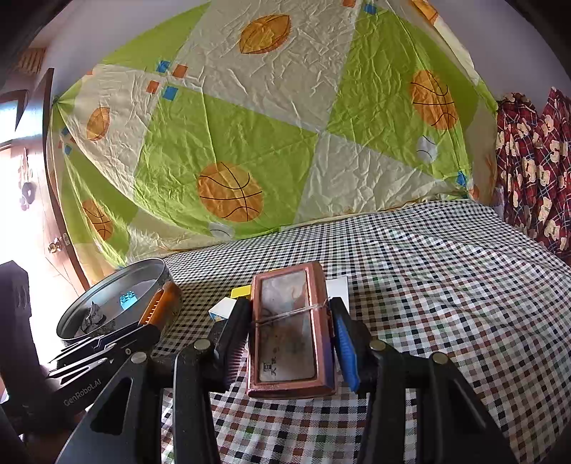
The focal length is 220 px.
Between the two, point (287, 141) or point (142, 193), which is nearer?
point (287, 141)

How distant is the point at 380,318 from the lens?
0.204 m

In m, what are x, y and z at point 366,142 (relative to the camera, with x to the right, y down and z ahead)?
(0.173, -0.228, 0.423)

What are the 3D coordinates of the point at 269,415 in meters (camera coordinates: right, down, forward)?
(-0.014, 0.132, 0.133)

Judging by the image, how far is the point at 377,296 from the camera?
0.781 ft

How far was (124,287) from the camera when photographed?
1.290 feet

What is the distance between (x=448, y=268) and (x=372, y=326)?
5.66 inches

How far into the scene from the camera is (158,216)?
542 mm

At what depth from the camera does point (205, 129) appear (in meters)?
0.432

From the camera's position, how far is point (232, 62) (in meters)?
0.365

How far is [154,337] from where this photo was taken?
5.79 inches

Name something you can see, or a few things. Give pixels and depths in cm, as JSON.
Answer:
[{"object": "copper-pink box", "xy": [287, 328], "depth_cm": 9.9}, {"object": "tin", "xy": [132, 278], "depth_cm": 40.0}, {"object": "comb", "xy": [157, 307], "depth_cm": 16.9}]

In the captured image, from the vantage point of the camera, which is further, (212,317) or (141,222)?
(141,222)

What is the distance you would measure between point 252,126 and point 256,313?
1.443 feet

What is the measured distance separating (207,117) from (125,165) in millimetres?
289

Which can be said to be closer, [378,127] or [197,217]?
[378,127]

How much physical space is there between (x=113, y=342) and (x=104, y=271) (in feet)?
2.647

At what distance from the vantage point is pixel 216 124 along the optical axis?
42.7 cm
